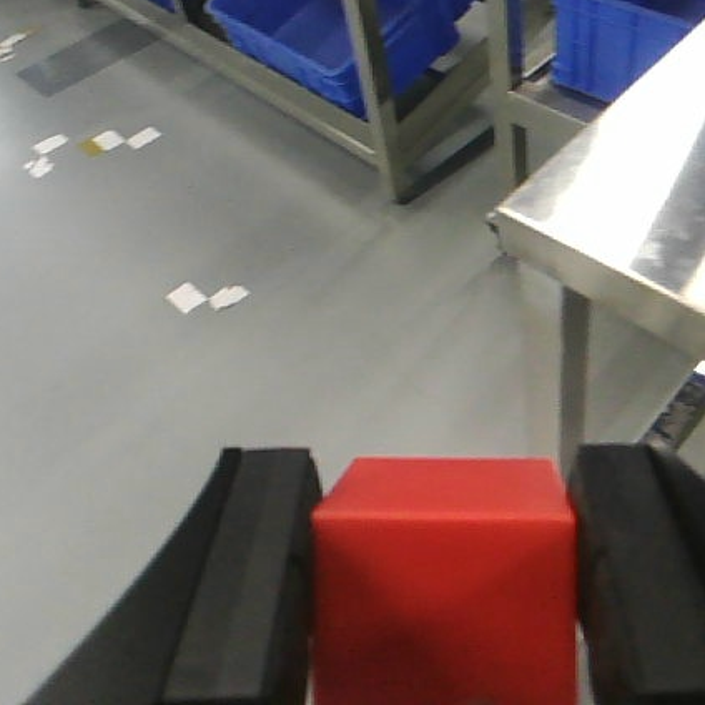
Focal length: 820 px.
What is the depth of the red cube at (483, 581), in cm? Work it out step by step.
True size: about 3.3 cm
Edge pixels: (316, 581), (574, 581)
Size in pixels = 574 - 316 = 258 px
Distance from the camera = focal length * true size / size in pixels = 820 * 3.3 / 258 = 10.5 cm
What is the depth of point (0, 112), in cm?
189.1
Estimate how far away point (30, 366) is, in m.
1.408
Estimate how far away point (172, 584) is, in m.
0.085
